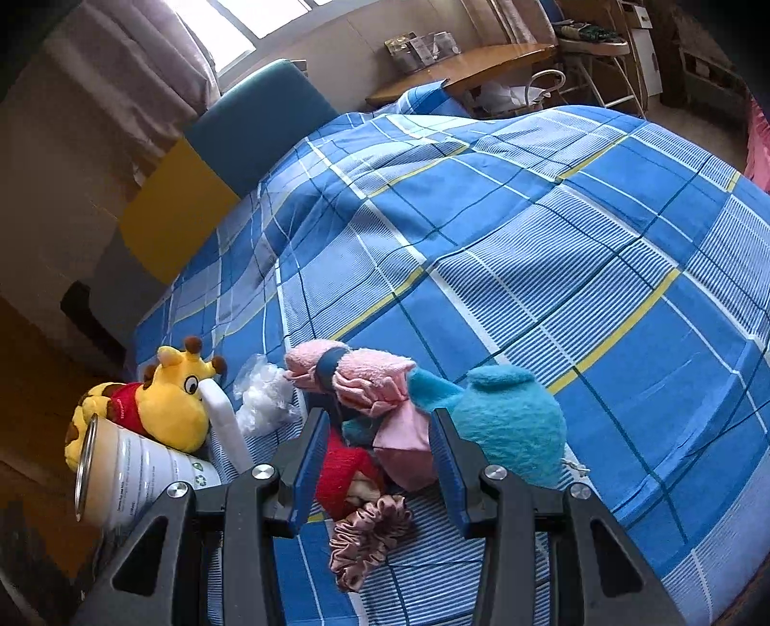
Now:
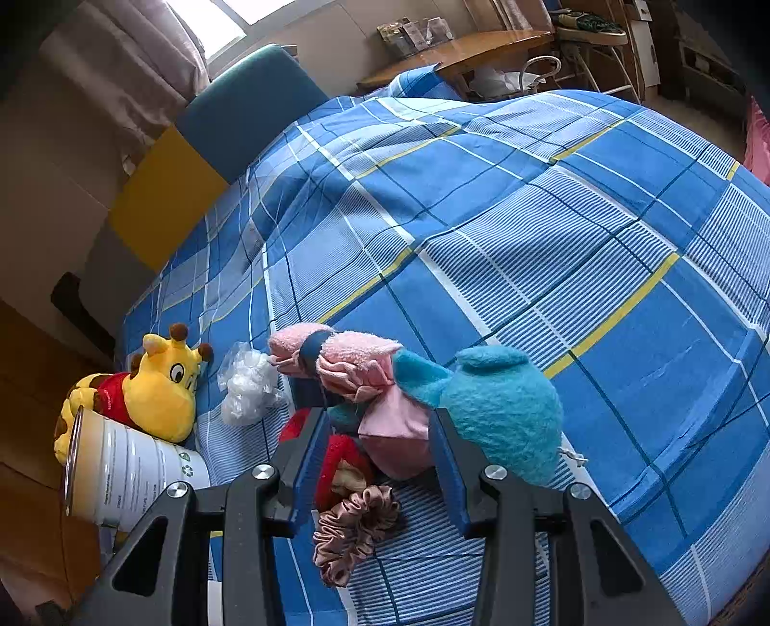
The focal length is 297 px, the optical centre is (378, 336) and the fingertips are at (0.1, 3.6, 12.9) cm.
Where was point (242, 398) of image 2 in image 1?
[256, 412]
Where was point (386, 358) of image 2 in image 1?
[400, 374]
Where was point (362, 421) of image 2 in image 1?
[377, 435]
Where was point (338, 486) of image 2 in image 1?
[352, 496]
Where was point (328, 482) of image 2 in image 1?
[344, 492]
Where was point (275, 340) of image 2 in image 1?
[291, 356]
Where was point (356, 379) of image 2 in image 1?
[371, 394]
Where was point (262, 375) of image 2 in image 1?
[277, 390]
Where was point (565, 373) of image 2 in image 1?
[569, 388]
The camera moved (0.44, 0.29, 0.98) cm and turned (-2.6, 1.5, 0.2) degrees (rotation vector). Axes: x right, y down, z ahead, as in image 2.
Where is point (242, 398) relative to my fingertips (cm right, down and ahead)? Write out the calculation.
Same point in image 1: (256, 412)
Lens distortion: small
Corrected for the turn = (256, 412) rotated by (2.6, -1.5, -0.2) degrees = (248, 399)
Parallax in x = 248 − 242 = 6 px, too small to triangulate
Depth by eye ≈ 24.4 cm
Right of the camera ≈ -12.3 cm
Down from the camera ≈ 5.6 cm
From the fingertips = (right, down, depth) − fingertips = (-12.3, 5.6, 24.4) − (0.1, 3.6, 12.9) = (-12.4, 2.0, 11.5) cm
Is that point where the fingertips would close? no
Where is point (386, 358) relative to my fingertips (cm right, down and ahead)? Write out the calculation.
Same point in image 1: (400, 374)
Lens distortion: small
Corrected for the turn = (400, 374) rotated by (2.6, -1.5, -0.2) degrees = (392, 360)
Parallax in x = 392 − 386 = 6 px, too small to triangulate
Depth by eye ≈ 17.7 cm
Right of the camera = (x − centre x) × depth ÷ focal length = (386 − 378) × 17.7 ÷ 297 = 0.5 cm
Down from the camera = (y − centre y) × depth ÷ focal length = (358 − 336) × 17.7 ÷ 297 = 1.3 cm
From the fingertips = (right, down, depth) − fingertips = (0.5, 1.3, 17.7) − (0.1, 3.6, 12.9) = (0.4, -2.3, 4.8) cm
Is that point where the fingertips would close? no
